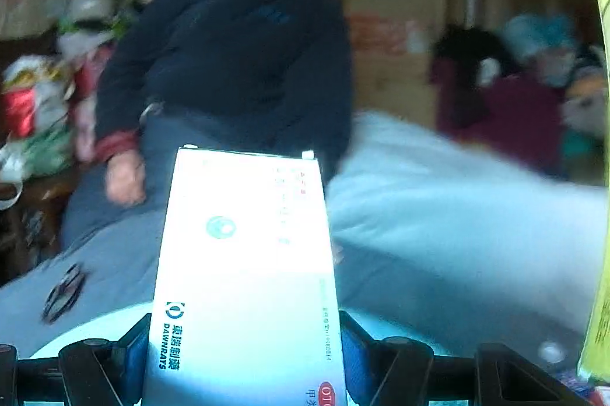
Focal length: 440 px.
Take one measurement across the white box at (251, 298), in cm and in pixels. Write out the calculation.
Real size ≈ 5.3 cm
Edge pixels: (155, 290), (337, 306)
Size in the image = √((337 - 155)² + (306 - 290)²) = 183 px
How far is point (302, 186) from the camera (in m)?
0.153
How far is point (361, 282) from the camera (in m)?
0.687
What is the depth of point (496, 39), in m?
1.606
